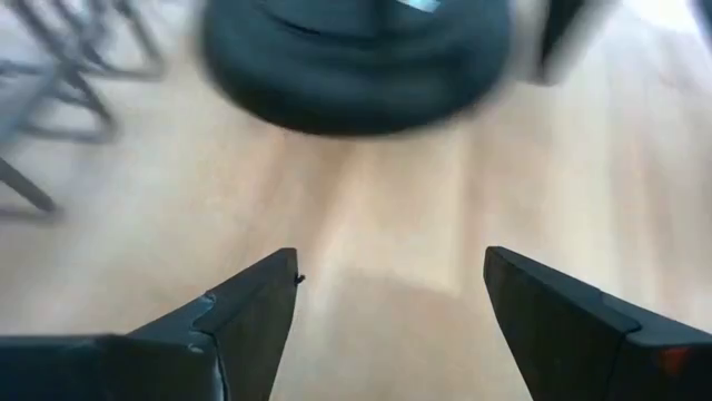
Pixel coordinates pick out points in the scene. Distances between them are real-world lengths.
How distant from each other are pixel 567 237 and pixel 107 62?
24.7 cm

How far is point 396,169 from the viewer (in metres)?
0.162

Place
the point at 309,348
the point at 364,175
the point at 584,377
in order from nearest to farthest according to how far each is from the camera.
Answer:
the point at 584,377 < the point at 309,348 < the point at 364,175

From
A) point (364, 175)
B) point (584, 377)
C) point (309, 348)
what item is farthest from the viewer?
point (364, 175)

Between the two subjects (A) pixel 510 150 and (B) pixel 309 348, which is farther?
(A) pixel 510 150

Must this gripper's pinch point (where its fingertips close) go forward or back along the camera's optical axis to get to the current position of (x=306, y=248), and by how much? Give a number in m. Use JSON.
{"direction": "forward", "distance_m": 0.030}

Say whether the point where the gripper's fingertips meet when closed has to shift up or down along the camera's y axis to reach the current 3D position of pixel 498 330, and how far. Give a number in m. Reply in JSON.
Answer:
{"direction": "down", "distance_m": 0.025}

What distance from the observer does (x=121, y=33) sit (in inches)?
8.30

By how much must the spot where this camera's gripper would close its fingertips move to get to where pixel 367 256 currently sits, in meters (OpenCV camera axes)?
(-0.007, 0.001, 0.029)

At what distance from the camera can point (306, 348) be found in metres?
0.120

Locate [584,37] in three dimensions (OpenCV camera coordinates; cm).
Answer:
(14.2, -10.5, 22.4)

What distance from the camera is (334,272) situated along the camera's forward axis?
5.31 inches

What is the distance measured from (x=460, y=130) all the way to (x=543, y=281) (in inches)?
4.32

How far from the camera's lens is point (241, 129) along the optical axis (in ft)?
0.567

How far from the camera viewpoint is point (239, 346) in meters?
0.068

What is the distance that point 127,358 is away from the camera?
0.128 ft

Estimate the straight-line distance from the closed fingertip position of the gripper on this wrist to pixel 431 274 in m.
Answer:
0.032

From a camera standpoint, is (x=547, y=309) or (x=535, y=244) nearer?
(x=547, y=309)

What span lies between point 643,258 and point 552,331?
0.321 feet

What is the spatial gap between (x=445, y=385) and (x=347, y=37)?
163 millimetres

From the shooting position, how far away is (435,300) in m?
0.130

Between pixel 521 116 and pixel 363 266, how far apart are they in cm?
11.7

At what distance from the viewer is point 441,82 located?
0.183 m

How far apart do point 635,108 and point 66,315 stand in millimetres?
272

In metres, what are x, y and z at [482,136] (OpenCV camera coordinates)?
(0.060, -0.033, 0.175)

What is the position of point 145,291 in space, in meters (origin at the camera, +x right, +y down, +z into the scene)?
(-0.077, 0.031, 0.129)

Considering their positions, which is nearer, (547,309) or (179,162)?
(547,309)
